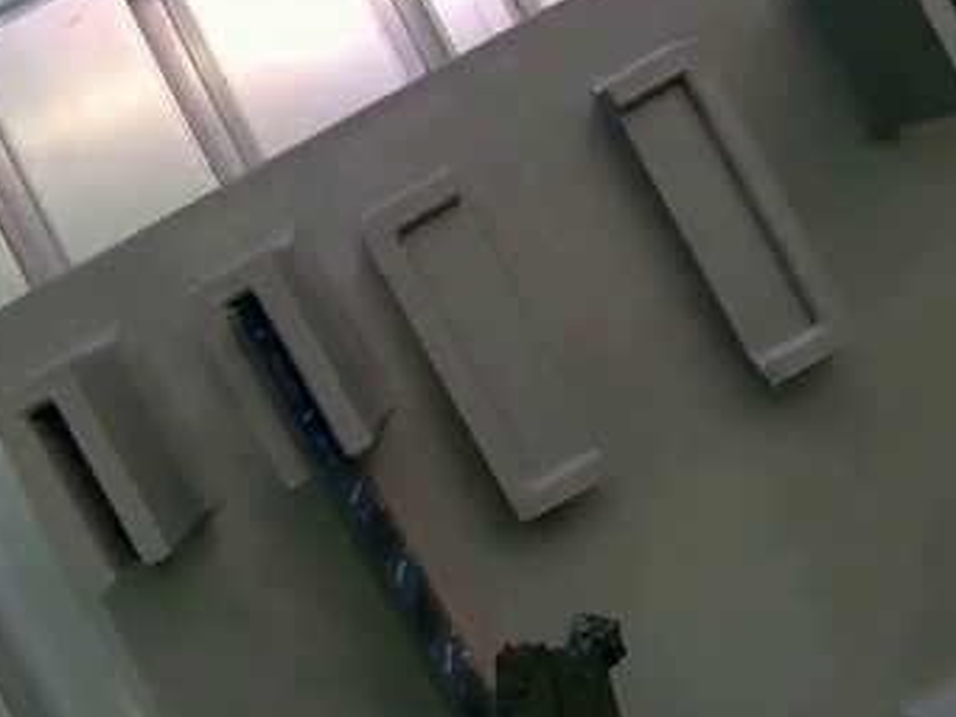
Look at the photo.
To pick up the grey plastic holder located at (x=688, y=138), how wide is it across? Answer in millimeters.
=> 18 mm
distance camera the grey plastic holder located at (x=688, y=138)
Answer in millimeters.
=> 188 mm
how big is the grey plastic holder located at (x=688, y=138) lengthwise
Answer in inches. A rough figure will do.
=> 2 in
